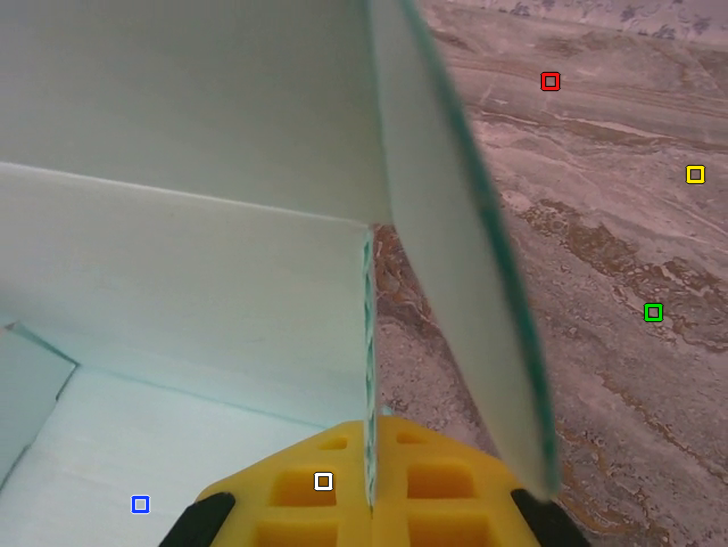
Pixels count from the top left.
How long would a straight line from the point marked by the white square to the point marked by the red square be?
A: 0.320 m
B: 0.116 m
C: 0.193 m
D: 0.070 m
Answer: A: 0.320 m
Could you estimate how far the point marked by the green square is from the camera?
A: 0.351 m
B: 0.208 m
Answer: B: 0.208 m
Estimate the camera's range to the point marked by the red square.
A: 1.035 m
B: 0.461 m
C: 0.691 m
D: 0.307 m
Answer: D: 0.307 m
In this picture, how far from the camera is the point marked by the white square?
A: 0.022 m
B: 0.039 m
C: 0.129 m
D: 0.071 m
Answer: D: 0.071 m
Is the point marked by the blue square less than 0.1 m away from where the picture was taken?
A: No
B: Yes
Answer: A: No
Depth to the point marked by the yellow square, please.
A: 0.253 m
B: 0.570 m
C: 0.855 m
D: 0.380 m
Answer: A: 0.253 m
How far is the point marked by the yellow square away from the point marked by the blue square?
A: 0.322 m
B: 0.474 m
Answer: A: 0.322 m
